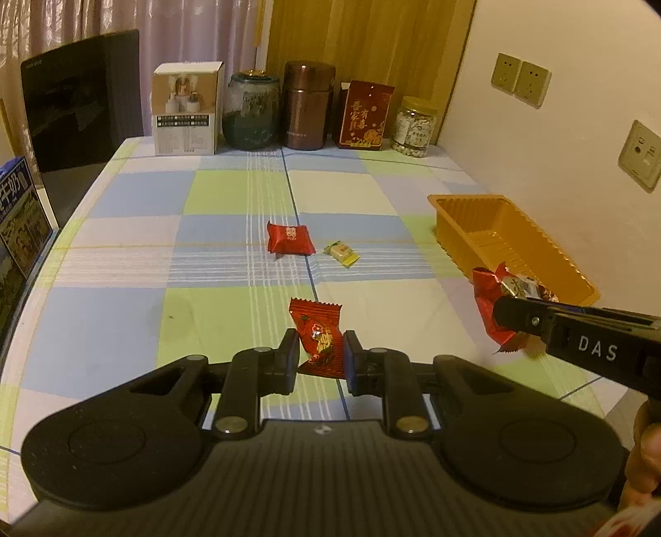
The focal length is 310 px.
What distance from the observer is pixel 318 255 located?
1.356 feet

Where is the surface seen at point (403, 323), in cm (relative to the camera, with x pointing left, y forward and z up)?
(-9.5, 34.5, -7.1)

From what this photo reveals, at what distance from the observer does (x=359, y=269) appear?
40.2 centimetres

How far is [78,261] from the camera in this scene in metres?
0.33

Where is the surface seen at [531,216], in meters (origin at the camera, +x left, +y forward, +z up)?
(-0.433, 0.528, 0.093)

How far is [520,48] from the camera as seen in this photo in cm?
45.2

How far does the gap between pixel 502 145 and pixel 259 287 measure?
609 millimetres

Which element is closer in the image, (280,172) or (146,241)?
(146,241)

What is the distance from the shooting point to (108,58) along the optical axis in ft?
1.67

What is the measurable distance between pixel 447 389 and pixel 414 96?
2.680 feet

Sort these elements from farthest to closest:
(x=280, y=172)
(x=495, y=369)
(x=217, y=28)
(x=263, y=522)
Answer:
(x=217, y=28), (x=280, y=172), (x=495, y=369), (x=263, y=522)

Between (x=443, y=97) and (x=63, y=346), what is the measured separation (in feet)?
3.13

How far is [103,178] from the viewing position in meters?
0.48

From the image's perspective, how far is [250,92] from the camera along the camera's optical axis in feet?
1.77

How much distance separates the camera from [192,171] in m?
0.53

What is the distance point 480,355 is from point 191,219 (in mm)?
433

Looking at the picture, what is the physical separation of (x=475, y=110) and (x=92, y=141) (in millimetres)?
1029

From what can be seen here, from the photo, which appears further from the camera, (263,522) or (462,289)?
(462,289)

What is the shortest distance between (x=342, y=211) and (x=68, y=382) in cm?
45.3

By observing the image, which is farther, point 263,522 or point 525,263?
point 525,263

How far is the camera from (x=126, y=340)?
271mm

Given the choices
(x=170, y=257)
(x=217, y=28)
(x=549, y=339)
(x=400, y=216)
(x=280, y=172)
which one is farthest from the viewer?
(x=217, y=28)

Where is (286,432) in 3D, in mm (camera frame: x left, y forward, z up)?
(7, 58, -36)
